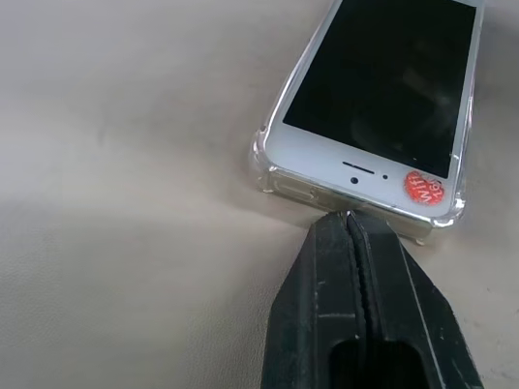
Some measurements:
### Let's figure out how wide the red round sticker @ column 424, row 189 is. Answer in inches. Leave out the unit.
0.4

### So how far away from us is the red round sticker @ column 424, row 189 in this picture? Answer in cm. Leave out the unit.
10.4

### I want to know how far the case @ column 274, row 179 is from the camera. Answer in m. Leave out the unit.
0.102

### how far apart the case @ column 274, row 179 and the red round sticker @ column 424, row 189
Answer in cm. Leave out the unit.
4.1

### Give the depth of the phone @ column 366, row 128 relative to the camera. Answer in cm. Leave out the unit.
11.3

